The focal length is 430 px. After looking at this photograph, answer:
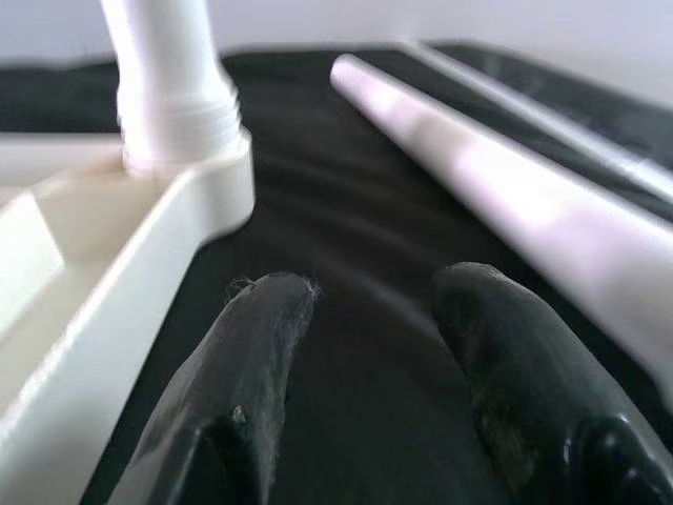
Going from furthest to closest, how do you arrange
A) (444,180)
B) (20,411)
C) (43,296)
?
(444,180) > (43,296) > (20,411)

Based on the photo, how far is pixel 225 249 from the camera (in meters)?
0.217

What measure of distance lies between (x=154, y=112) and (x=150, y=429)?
17.7 centimetres

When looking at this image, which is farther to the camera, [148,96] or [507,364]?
[148,96]

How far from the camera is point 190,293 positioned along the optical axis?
188mm

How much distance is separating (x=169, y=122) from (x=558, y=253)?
0.189 metres

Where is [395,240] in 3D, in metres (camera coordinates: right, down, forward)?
(0.032, -0.004, 0.225)

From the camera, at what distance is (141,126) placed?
20.9 centimetres

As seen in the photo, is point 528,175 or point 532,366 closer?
point 532,366

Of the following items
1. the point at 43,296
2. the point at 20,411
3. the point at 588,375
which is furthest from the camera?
the point at 43,296

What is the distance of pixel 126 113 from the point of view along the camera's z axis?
20.9cm

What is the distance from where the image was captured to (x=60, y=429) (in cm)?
10.5

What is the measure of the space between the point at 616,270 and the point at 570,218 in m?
0.033

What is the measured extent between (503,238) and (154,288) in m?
0.164

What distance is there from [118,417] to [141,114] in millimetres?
141

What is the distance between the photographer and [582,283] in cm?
17.0

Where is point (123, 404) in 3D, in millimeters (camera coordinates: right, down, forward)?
(-67, 49, 135)

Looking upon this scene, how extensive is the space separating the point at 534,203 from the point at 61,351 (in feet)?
0.634

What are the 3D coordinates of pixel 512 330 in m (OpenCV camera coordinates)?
(0.030, 0.014, 0.071)

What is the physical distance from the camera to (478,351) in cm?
7.6

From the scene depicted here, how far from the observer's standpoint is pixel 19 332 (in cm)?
17.3

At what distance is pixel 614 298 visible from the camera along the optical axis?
158 millimetres

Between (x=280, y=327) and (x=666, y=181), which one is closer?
(x=280, y=327)
